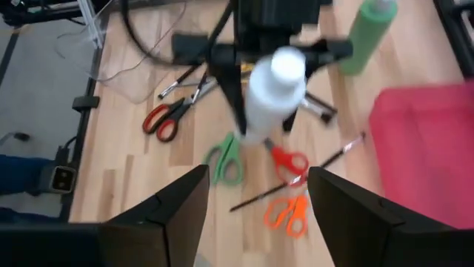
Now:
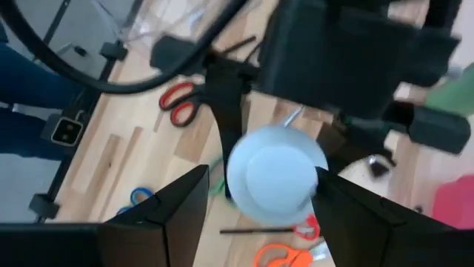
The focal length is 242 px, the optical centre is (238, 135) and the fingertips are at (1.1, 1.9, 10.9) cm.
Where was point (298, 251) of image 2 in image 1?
[295, 198]
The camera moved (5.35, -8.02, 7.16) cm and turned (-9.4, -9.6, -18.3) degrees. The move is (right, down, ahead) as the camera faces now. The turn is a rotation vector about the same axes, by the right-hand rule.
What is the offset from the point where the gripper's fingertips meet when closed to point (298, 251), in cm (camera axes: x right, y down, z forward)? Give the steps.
Match in image 1: (295, 198)
Lens distortion: small
With the camera's turn undone = (295, 198) rotated by (9.4, 9.6, 18.3) degrees = (319, 181)
Shift in y = 181 − 251 = -70 px
Pixels from centre = 181 − 135 = 46 px
Depth = (focal length × move down − pixels from centre × move ahead) / shift = (242 × (-8.02) − 46 × 7.16) / (-70) = (-1940.84 − 329.36) / (-70) = -2270.2 / (-70) = 32.4 cm
Right of the camera ≈ 8.1 cm
Down from the camera ≈ 15.7 cm
From the fingertips = (right, down, depth) − fingertips = (8.1, 15.7, 32.4) − (1.1, 1.9, 10.9) = (7.0, 13.8, 21.5) cm
Is that point where the fingertips would close? no
